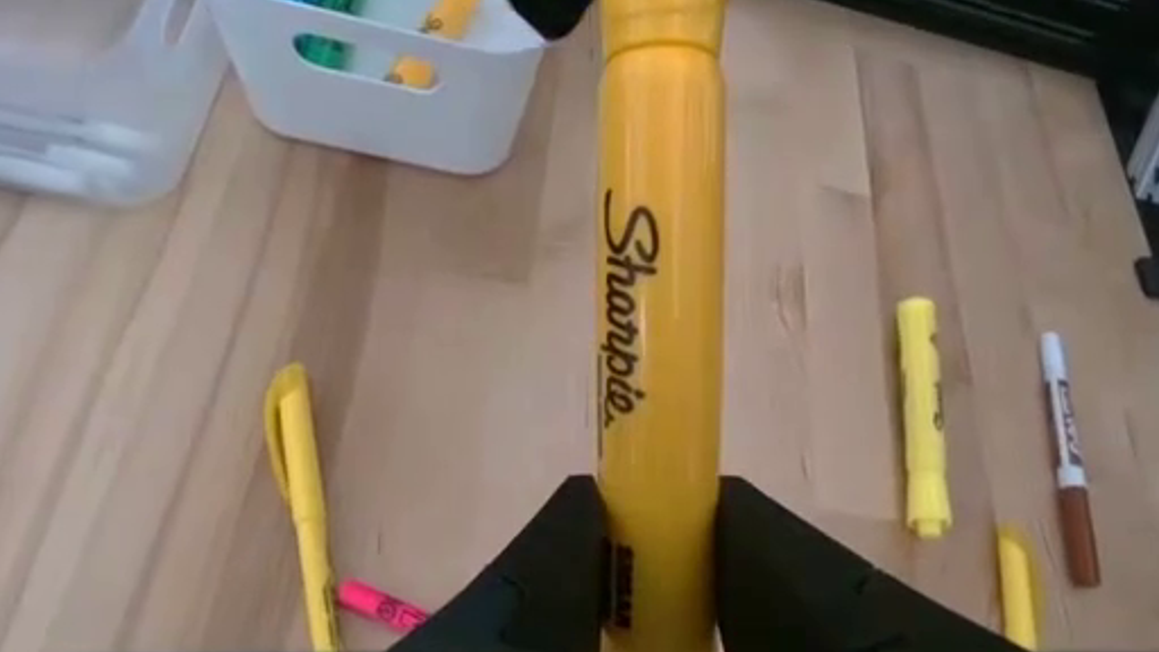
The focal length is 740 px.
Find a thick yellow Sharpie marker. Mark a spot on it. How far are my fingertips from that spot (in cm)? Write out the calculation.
Where the fingertips would meet: at (662, 517), depth ≈ 11.0 cm
Thick yellow Sharpie marker: at (662, 270), depth ≈ 9.1 cm
Forward = object depth − fingertip depth = 9.1 − 11.0 = -1.9 cm
Right of the fingertips ≈ -0.2 cm
Down from the fingertips ≈ -3.4 cm
Total distance = √(forward² + right² + down²) = √((-1.9)² + (-0.2)² + (-3.4)²) = 3.9 cm
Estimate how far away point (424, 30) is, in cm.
36.9
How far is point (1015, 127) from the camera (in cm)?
47.5
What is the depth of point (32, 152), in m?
0.29
